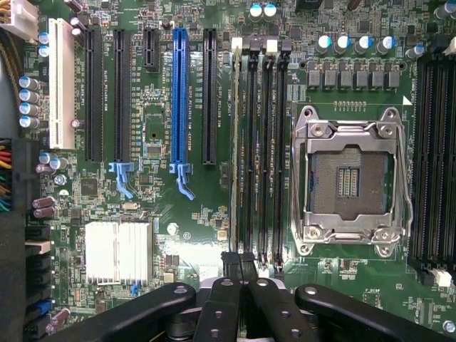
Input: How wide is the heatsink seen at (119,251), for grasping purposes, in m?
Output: The heatsink seen at (119,251): about 0.045 m.
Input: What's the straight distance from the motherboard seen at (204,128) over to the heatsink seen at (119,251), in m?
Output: I'd say 0.103 m.
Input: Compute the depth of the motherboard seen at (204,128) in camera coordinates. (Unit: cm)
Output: Roughly 19.4 cm.
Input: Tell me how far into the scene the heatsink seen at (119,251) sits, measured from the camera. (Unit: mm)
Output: Depth: 191 mm.
